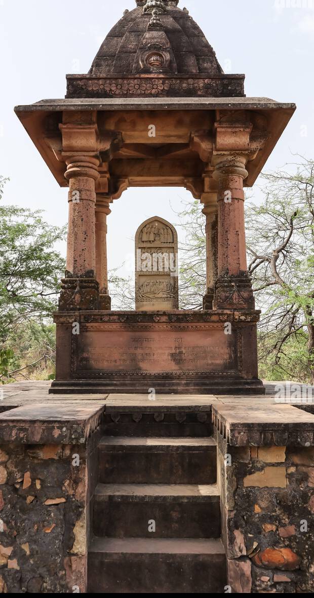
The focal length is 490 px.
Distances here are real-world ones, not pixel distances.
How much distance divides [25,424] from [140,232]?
416 cm

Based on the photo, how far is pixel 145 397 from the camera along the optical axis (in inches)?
192

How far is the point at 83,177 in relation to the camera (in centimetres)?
560

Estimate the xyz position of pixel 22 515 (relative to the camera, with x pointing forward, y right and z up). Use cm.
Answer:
(321, -89, -142)

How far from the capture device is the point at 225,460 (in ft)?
10.7

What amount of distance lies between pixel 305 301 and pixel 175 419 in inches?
355

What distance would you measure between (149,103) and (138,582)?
455 cm

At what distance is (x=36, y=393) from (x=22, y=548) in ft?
7.53

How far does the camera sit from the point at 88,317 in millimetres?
5339

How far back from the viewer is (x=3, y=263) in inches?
520

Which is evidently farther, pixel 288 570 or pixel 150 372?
pixel 150 372

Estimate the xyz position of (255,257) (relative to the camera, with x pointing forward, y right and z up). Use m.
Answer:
(15.18, 3.08, 1.28)

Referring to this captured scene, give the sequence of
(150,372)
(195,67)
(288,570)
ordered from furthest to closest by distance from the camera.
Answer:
(195,67) → (150,372) → (288,570)

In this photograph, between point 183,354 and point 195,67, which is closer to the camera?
point 183,354

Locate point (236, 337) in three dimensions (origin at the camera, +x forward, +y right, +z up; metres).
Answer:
(5.36, 0.88, -0.43)

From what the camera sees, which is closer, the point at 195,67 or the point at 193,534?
the point at 193,534

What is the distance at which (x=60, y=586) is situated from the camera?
315cm

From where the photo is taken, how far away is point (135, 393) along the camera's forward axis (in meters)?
5.15

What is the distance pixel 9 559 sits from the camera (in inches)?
125

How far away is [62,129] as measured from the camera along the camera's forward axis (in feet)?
17.9

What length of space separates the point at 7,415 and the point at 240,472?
161 cm

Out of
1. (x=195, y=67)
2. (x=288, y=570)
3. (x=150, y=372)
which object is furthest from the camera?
(x=195, y=67)

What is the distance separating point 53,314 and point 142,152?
291 cm
